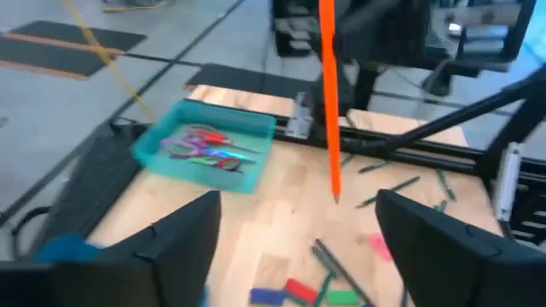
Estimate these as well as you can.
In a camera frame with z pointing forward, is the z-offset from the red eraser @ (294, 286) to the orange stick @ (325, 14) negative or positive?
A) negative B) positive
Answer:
A
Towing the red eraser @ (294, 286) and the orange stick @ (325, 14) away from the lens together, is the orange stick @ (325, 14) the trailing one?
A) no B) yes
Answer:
B
